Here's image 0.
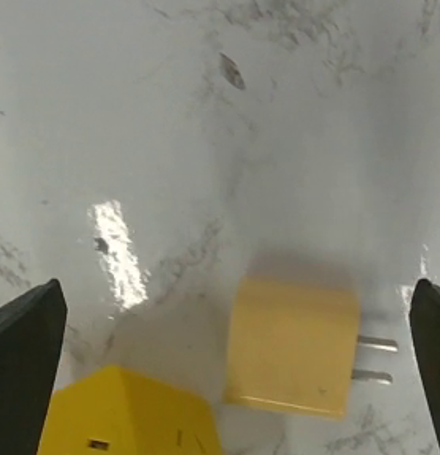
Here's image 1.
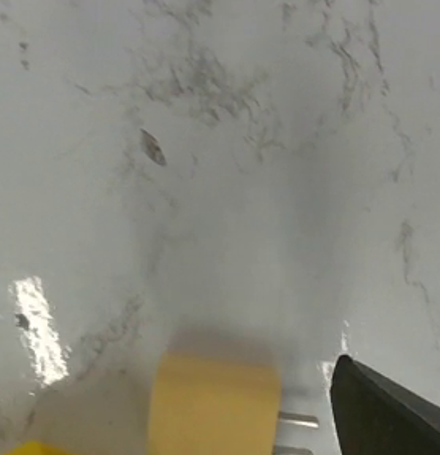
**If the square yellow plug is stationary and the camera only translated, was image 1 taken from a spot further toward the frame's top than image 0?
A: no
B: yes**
B

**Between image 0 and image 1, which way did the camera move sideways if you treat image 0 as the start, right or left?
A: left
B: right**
B

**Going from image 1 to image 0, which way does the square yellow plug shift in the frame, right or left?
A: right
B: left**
A

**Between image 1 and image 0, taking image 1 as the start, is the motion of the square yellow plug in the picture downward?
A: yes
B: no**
B

